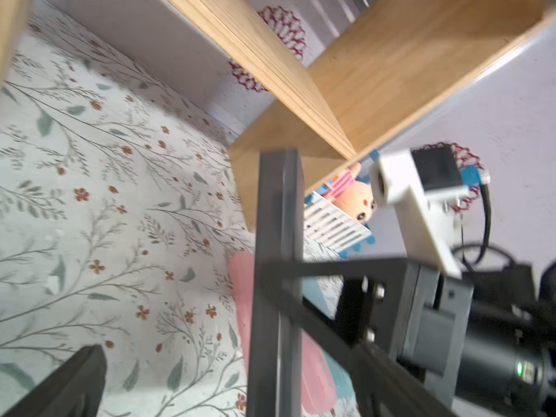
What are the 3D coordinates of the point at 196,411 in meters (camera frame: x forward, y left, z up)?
(0.255, 0.080, -0.184)

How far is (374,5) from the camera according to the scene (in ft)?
1.415

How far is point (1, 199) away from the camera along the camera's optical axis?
200mm

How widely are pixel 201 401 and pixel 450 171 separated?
0.938 ft

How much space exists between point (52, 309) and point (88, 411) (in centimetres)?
17.1

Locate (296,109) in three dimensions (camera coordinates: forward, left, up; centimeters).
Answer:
(31.2, -1.8, 10.5)

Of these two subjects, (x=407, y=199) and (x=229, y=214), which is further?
(x=229, y=214)

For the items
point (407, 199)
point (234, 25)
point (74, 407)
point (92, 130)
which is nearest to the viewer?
point (74, 407)

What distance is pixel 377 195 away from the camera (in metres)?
0.217

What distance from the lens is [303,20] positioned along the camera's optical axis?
0.581 meters

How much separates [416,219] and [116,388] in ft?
0.851

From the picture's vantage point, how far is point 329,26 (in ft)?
1.985

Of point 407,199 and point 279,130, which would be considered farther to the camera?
point 279,130

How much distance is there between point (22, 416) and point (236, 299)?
0.323 m

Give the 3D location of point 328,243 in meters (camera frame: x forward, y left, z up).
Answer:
(0.706, -0.118, -0.081)

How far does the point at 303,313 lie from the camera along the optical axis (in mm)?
163

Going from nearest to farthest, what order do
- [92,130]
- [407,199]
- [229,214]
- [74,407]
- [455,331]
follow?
[74,407]
[455,331]
[407,199]
[92,130]
[229,214]

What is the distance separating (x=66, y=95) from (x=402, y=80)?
17.12 inches

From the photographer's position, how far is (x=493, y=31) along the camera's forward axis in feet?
1.099

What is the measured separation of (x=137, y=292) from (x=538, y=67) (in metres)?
0.947

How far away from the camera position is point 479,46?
0.341 m

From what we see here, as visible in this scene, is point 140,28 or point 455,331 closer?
point 455,331

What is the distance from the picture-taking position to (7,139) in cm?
22.5
